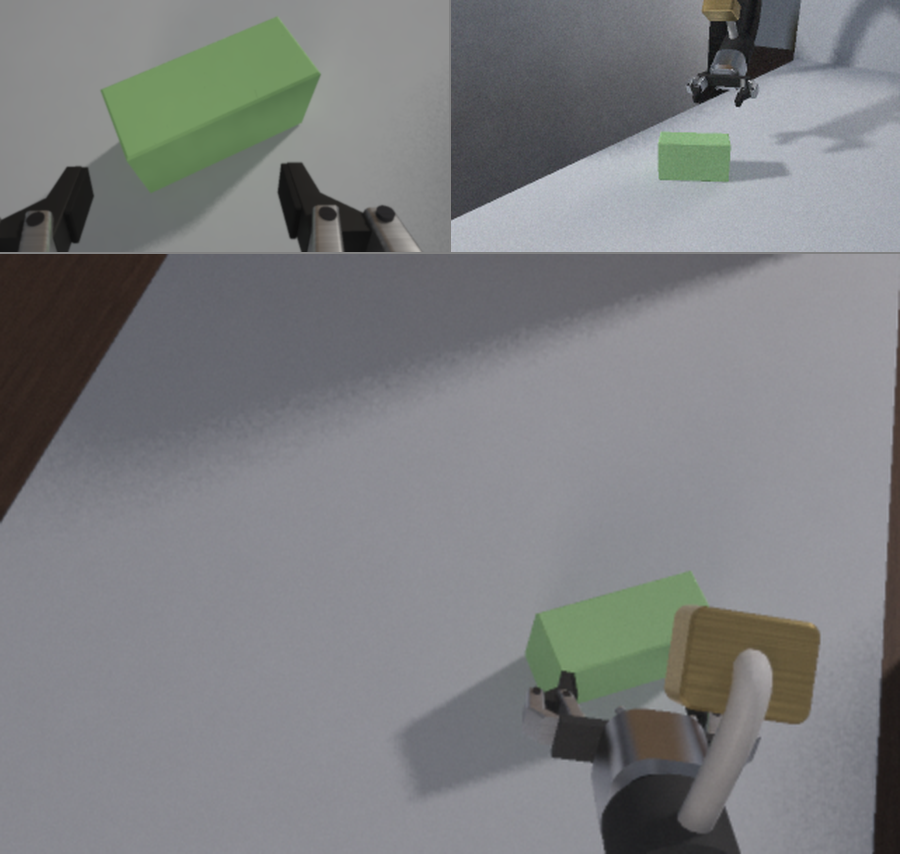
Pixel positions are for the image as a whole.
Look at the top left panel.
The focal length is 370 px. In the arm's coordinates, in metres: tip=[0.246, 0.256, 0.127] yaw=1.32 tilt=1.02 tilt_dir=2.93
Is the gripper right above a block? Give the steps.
Block: pixel (211, 102)
Spot straight below the gripper: (203, 228)
Error right in the picture: about 0.008 m
Error up in the picture: about 0.048 m
Picture right, in the arm's axes = (cos(yaw), sin(yaw)) = (cos(1.32), sin(1.32)) = (0.248, 0.969)
Picture up, in the arm's axes = (-sin(yaw), cos(yaw)) = (-0.969, 0.248)
Move = error right * picture right + error up * picture up = 0.008 * (0.248, 0.969) + 0.048 * (-0.969, 0.248) = (-0.045, 0.020) m
New position = tip + move = (0.246, 0.256) + (-0.045, 0.020) = (0.201, 0.276) m
Length of the move = sqrt((-0.045)^2 + 0.020^2) = 0.049 m
Lined up (within 0.02 m)? 0.049 >= 0.02, so no
